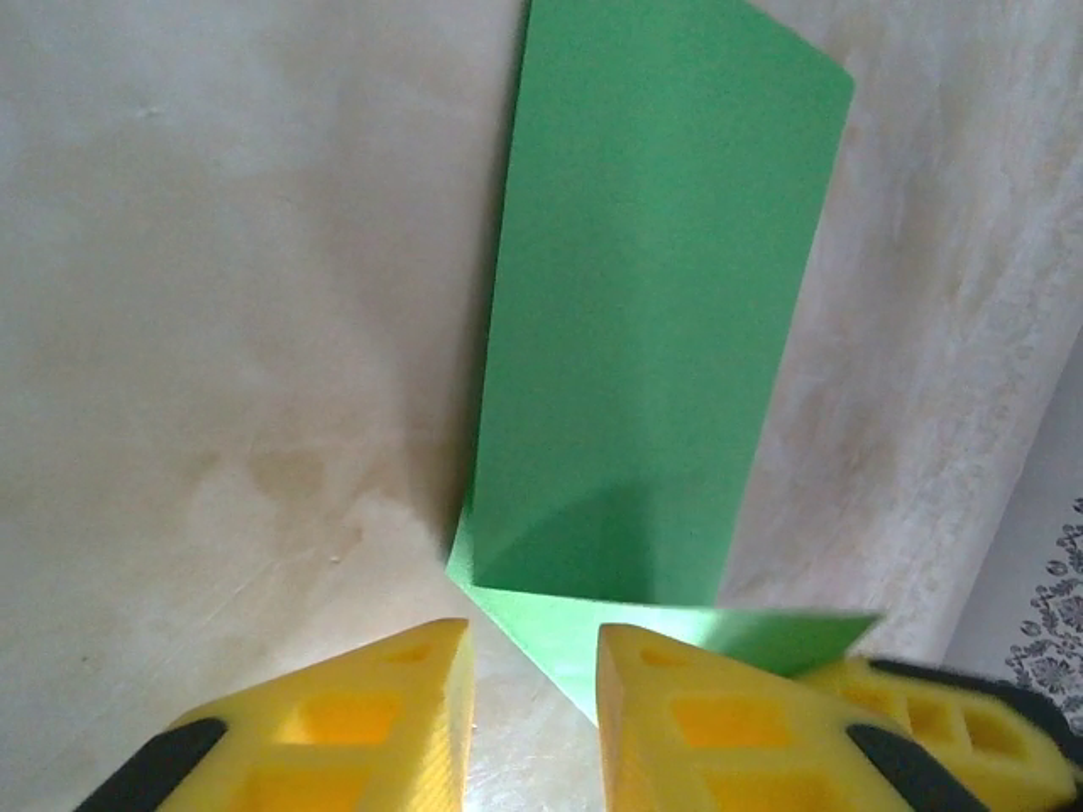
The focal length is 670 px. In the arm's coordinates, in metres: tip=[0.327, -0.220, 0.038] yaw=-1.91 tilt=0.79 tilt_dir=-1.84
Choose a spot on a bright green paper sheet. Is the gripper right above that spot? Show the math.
Bright green paper sheet: pixel (679, 122)
Spot straight below the gripper: (433, 580)
Offset right in the picture: about 0.055 m
Offset up in the picture: about 0.069 m
Picture right, in the arm's axes = (cos(yaw), sin(yaw)) = (cos(-1.91), sin(-1.91)) = (-0.333, -0.943)
Picture up, in the arm's axes = (-sin(yaw), cos(yaw)) = (0.943, -0.333)
Move = offset right * picture right + offset up * picture up = 0.055 * (-0.333, -0.943) + 0.069 * (0.943, -0.333) = (0.047, -0.075) m
Target = tip + move = (0.327, -0.220) + (0.047, -0.075) = (0.374, -0.295) m
Distance to move = sqrt(0.047^2 + (-0.075)^2) = 0.089 m
Lined up (within 0.02 m)? 0.089 >= 0.02, so no
